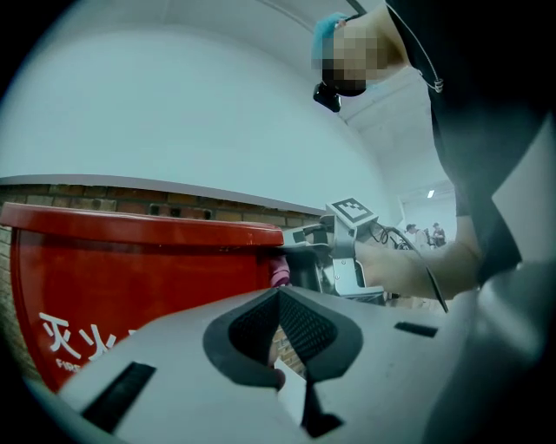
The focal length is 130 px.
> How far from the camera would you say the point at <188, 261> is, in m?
approx. 0.099 metres
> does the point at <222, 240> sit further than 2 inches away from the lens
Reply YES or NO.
YES
